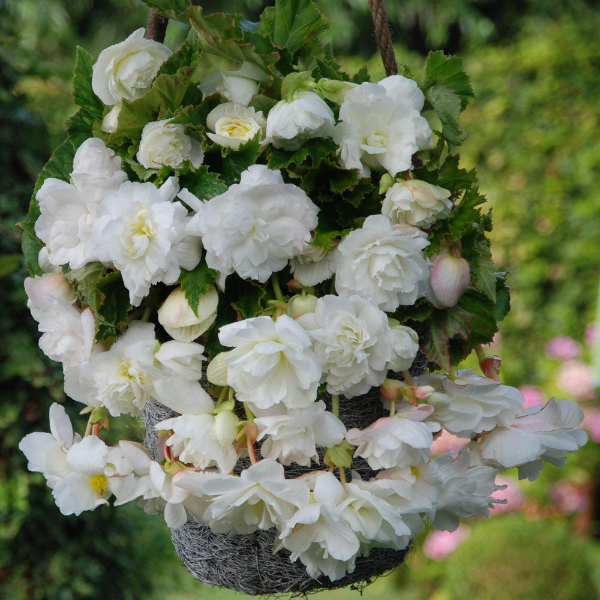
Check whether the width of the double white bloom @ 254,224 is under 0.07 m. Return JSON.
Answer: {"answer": false}
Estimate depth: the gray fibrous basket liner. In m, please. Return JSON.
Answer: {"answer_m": 0.991}
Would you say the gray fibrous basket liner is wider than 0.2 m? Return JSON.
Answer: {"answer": true}
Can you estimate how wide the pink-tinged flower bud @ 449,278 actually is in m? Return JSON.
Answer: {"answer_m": 0.034}
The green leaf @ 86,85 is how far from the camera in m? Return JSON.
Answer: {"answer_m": 1.009}
